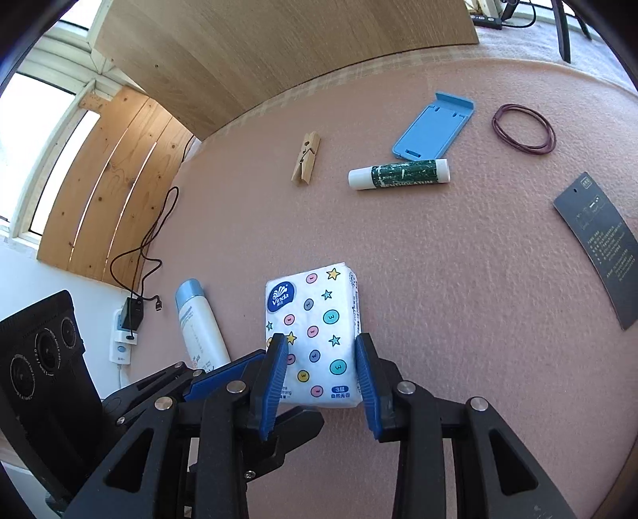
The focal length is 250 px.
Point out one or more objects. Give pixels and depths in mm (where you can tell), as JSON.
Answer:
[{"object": "pink mat", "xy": [458, 279], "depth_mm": 123}, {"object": "tissue pack", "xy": [313, 331], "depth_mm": 126}, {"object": "black tag", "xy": [600, 243]}]

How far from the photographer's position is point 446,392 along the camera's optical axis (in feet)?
0.364

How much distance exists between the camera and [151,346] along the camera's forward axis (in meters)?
0.337

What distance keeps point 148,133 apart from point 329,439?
0.677 meters

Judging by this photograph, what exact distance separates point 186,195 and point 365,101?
0.354m

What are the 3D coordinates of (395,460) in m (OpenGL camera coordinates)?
(0.045, -0.110, -0.113)

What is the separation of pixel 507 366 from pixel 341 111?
262mm

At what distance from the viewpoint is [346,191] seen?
183 millimetres

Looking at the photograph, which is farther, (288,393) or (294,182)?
(294,182)

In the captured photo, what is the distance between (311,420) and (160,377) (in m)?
0.108

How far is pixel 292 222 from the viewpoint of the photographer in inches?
8.15

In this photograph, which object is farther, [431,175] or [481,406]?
[431,175]

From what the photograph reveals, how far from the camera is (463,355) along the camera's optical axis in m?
0.111

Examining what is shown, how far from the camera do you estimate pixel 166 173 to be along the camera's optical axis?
0.471 metres

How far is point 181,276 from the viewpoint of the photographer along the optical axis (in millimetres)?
312

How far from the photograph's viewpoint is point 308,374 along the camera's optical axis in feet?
0.394

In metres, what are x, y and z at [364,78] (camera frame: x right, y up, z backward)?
(0.051, 0.229, -0.212)

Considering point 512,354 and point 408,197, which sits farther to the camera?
point 408,197
